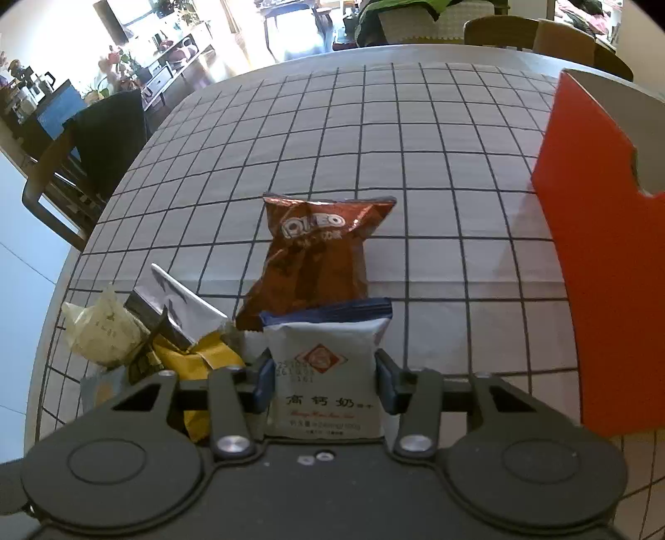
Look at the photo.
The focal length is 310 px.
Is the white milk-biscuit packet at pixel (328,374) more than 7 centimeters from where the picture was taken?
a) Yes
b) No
a
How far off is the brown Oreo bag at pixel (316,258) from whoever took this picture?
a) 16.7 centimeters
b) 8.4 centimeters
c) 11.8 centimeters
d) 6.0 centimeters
a
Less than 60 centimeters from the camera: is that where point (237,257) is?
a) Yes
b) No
a
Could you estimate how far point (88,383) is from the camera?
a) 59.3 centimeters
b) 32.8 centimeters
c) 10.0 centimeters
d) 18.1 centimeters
d
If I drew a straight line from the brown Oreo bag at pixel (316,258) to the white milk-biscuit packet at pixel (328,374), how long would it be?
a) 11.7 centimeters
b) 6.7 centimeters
b
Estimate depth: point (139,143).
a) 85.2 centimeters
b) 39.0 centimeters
a
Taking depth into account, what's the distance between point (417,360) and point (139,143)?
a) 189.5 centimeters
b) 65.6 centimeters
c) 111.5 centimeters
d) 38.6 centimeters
c
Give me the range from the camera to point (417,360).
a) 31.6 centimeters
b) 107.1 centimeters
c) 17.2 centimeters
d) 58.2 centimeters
c
